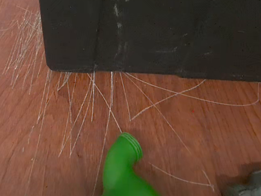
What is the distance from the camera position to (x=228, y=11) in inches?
7.22

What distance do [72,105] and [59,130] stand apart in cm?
2.3

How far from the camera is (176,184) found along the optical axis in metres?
0.19

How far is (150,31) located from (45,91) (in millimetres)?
92

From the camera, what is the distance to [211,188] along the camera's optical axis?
0.626 ft

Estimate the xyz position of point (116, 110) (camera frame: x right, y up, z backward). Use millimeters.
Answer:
(-12, -8, -212)

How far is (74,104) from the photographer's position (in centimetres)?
20.8

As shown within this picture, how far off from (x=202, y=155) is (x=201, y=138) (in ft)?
0.04

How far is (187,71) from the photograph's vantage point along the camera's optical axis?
233mm

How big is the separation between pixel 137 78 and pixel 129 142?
0.225 ft

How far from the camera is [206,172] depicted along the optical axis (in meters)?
0.20

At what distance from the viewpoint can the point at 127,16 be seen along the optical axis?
0.588ft

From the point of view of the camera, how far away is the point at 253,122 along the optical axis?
228 mm

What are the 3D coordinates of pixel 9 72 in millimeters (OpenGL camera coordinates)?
(-102, 20, -217)

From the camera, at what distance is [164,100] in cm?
22.4

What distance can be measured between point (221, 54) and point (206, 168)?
0.260ft

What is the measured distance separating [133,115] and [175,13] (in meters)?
0.07

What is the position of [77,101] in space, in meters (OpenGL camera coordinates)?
(-0.043, -0.002, -0.211)
